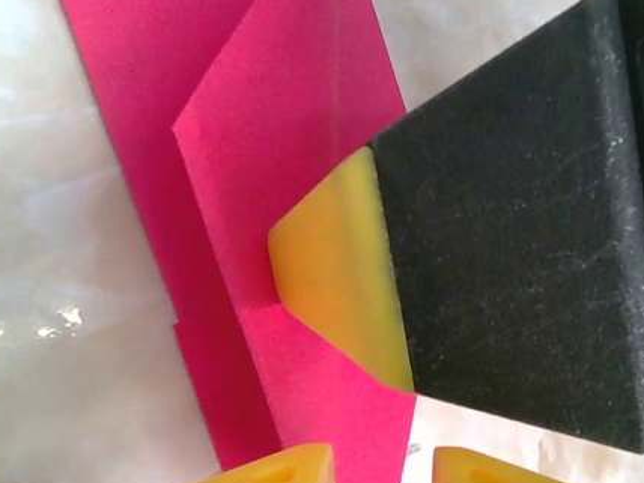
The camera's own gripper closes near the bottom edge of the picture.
how much sideways and how much vertical for the gripper to target the pink sheet @ [285, 88]
(Unit: millimetres) Answer: Left by 26 mm and up by 45 mm
Tell me whether the jaws would still fall short of the pink sheet @ [285, 88] once pushed 40 mm along their axis. (yes/no) Answer: Yes
